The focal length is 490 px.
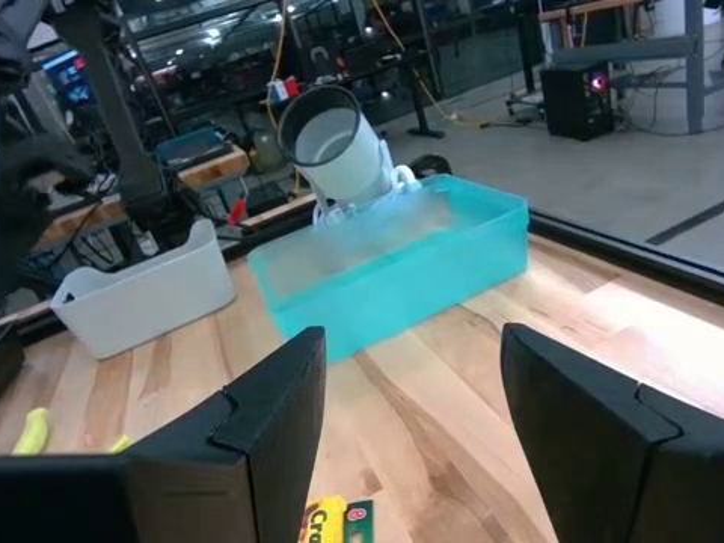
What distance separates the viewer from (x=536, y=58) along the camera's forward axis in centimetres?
427.9

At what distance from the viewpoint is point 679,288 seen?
37.6 centimetres

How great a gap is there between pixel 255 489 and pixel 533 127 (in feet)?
14.139

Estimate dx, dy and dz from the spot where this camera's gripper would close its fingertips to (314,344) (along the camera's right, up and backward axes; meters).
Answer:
(-0.023, 0.004, 0.014)

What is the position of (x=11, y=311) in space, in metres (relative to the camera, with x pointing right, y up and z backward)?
(-0.554, -0.063, -0.788)

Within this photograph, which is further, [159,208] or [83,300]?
[159,208]

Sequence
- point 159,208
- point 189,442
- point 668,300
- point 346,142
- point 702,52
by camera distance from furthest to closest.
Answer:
point 702,52
point 159,208
point 346,142
point 668,300
point 189,442

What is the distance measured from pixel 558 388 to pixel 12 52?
55.7cm

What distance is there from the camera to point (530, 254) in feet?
1.626

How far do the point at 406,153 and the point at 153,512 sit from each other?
4364mm

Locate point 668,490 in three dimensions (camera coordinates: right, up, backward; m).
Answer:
(0.037, -0.027, -0.058)

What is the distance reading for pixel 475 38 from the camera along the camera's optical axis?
443.1 cm

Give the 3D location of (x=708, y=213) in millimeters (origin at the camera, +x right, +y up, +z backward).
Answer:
(1484, 249, -2052)

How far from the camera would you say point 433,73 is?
14.512 ft

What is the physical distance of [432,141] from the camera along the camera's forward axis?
4.550 m

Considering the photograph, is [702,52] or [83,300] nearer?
[83,300]

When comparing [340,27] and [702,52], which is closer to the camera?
[702,52]

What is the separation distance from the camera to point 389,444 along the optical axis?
33.0cm

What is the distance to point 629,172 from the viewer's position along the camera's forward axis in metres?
2.670

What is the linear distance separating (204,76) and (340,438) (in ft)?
12.982

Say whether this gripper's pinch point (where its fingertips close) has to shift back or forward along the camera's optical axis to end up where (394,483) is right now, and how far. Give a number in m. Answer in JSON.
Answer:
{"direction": "forward", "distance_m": 0.191}

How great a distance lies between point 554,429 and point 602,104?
11.998 ft

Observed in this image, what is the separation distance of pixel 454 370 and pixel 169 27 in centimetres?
402.8

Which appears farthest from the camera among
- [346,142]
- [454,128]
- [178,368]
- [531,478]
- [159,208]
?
[454,128]

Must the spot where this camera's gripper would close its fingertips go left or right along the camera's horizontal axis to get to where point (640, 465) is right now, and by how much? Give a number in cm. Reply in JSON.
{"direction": "right", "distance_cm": 2.3}

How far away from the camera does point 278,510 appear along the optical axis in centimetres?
7.2

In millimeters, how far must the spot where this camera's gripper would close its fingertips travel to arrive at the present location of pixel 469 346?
300
